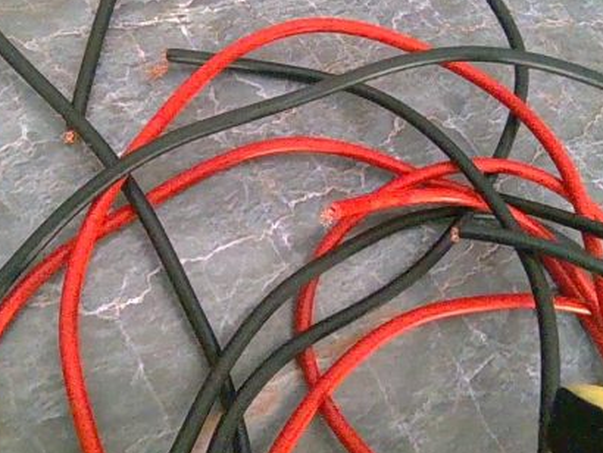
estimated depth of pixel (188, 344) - 11.1 cm
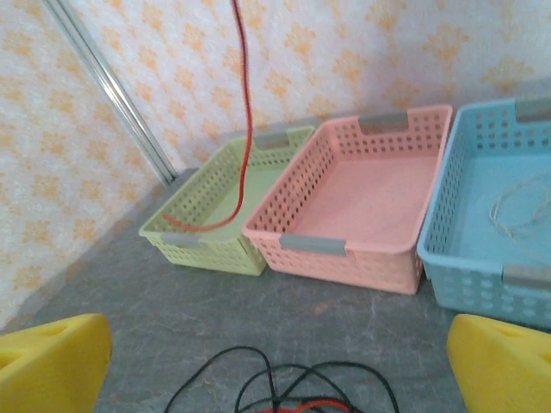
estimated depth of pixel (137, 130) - 85.6 cm
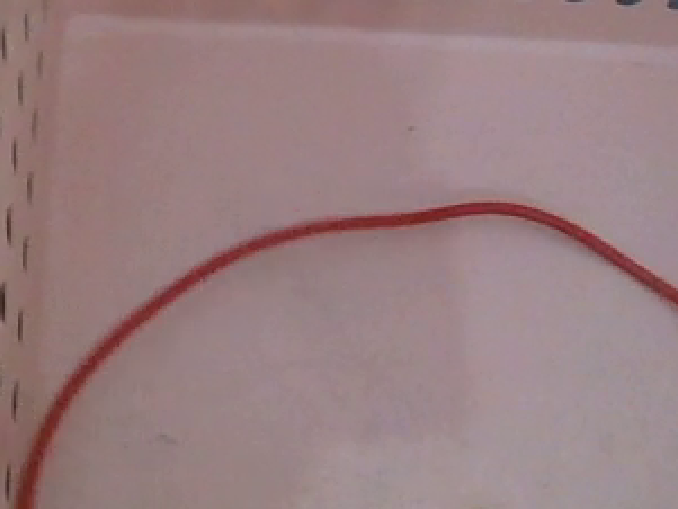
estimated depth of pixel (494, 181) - 22.7 cm
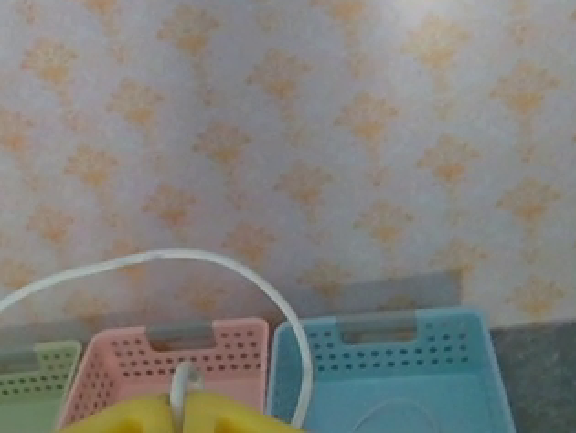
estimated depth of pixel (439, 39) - 65.2 cm
